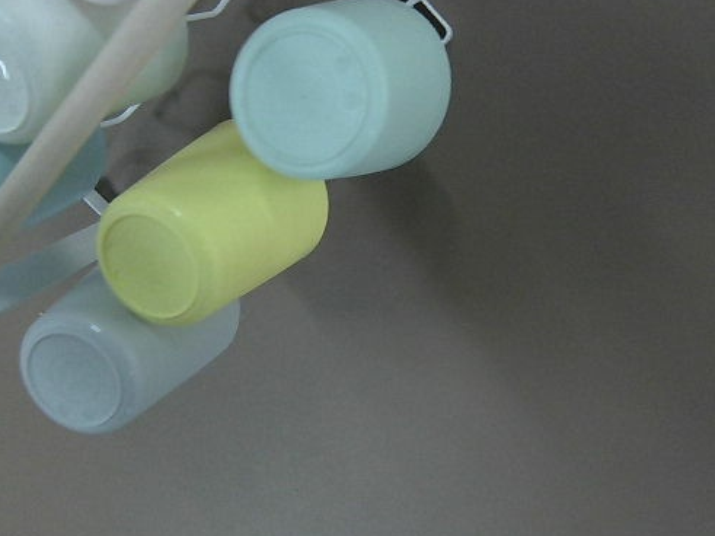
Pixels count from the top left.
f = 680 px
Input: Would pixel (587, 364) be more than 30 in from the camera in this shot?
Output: Nope.
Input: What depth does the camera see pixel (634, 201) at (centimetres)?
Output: 36.8 cm.
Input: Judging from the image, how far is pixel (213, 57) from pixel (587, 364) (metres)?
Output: 0.286 m.
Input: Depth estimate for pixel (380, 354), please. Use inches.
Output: 17.0 in.
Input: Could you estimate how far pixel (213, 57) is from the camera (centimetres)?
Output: 39.3 cm.
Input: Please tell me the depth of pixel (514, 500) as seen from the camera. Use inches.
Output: 17.4 in.
